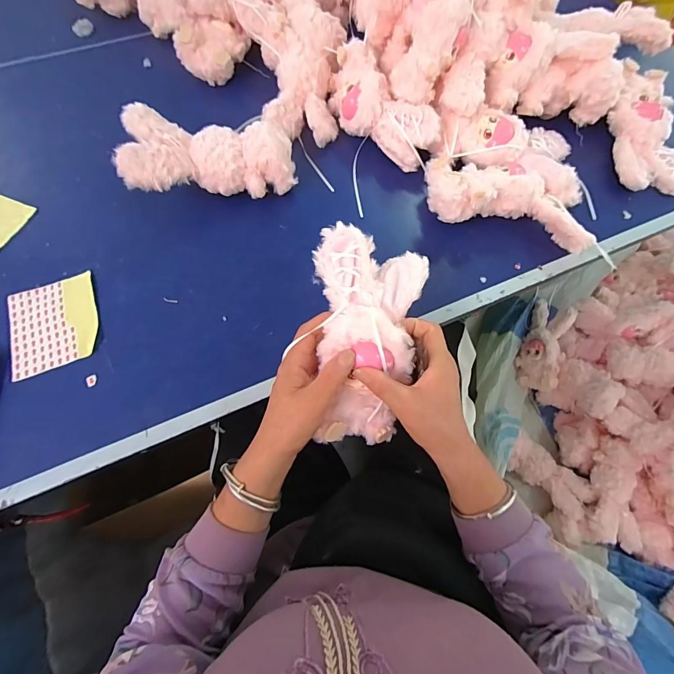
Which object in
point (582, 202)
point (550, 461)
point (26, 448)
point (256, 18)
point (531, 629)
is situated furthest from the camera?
point (550, 461)

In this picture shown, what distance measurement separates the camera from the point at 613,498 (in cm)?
77.1

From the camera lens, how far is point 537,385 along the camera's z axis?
867 millimetres

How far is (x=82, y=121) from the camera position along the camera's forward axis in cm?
59.1

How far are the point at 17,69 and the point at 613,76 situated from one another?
3.103 ft

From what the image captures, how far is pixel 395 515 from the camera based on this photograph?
1.293 feet

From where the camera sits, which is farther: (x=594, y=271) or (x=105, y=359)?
(x=594, y=271)

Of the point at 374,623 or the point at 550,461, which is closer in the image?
the point at 374,623

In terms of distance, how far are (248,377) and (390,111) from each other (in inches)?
16.57

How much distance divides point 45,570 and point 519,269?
0.767 meters

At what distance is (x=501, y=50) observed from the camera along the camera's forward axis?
47.9cm

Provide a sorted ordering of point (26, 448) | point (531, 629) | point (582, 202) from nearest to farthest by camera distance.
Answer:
point (531, 629) → point (26, 448) → point (582, 202)

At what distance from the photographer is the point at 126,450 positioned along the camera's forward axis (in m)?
0.420

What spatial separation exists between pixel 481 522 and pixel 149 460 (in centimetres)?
61.8

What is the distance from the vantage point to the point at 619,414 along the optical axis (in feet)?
2.613

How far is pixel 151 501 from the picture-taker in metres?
0.647

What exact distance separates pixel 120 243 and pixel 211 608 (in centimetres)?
44.8

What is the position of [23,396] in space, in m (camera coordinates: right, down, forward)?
(-0.355, 0.065, 0.444)

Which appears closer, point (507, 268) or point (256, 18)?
point (507, 268)

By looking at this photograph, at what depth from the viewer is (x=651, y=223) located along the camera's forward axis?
0.485 m

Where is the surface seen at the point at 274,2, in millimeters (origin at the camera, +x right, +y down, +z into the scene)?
(-102, -555, 566)

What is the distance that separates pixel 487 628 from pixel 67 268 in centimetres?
61.0

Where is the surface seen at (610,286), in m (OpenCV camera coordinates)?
(0.765, -0.143, 0.954)
